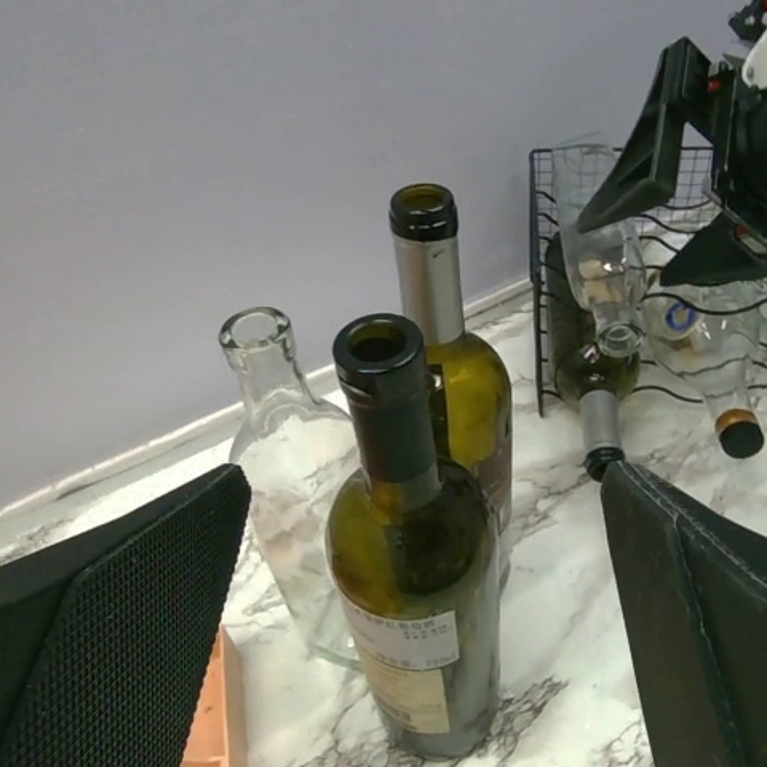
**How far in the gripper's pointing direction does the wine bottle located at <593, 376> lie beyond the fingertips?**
0.272 m

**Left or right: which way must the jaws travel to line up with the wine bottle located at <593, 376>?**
Right

